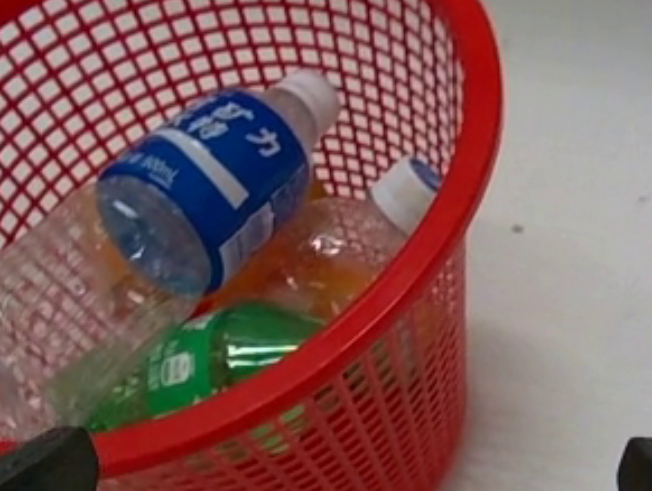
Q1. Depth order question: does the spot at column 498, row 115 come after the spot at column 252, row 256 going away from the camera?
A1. No

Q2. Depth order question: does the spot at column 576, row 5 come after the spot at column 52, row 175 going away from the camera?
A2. Yes

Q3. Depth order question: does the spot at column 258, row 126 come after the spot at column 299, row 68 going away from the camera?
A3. No

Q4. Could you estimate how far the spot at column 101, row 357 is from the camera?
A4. It's about 333 millimetres away.

